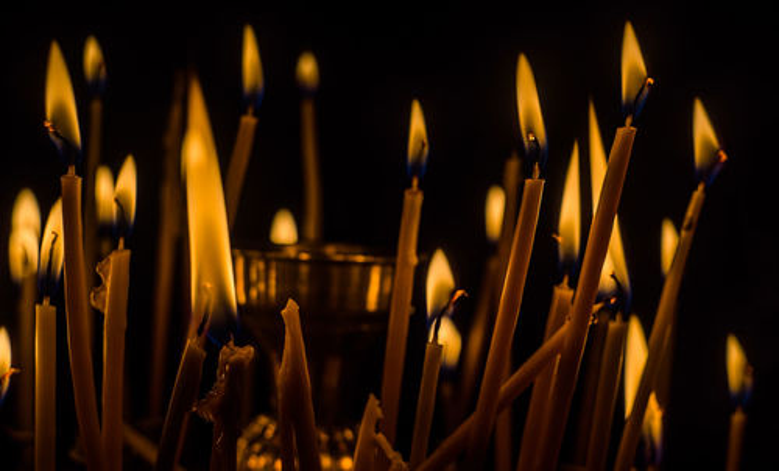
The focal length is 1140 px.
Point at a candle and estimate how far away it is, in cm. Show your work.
Position in the image: (404, 275)
Opposite edges: (388, 437), (416, 100)
Span in pixels = √((416 − 388)² + (437 − 100)²) = 338 px
Real span ≈ 10.5 cm
Depth = focal length × real span / span in pixels = 1140 × 10.5 / 338 = 35.4 cm
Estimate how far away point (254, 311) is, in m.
0.407
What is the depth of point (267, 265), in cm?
39.9
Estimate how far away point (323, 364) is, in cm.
40.7
